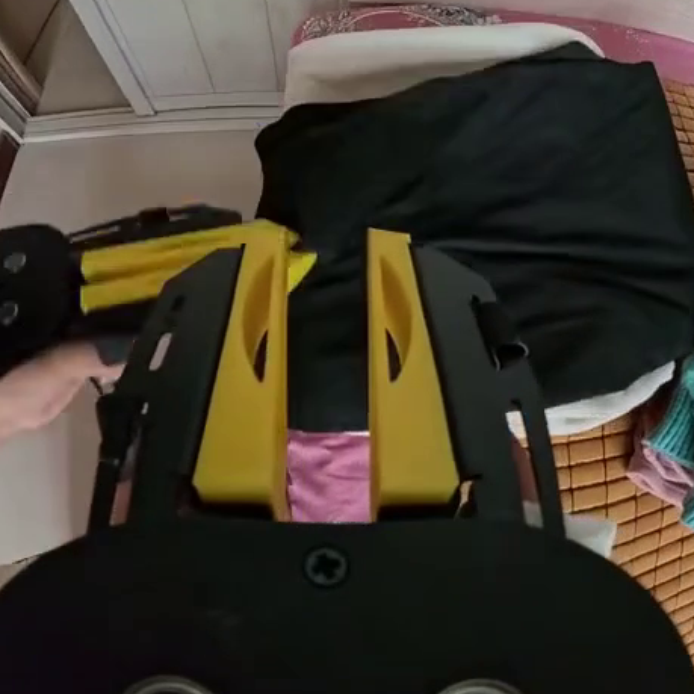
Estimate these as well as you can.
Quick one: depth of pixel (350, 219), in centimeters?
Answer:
~25.2 centimeters.
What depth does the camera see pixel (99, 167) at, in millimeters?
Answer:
~1075 millimeters.
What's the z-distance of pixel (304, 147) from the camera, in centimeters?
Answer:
~25.5 centimeters.
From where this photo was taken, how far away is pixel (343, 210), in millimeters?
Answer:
~251 millimeters.
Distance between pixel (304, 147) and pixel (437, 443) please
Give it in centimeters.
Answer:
~23.8 centimeters.
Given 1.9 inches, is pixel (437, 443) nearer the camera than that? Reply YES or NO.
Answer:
NO.
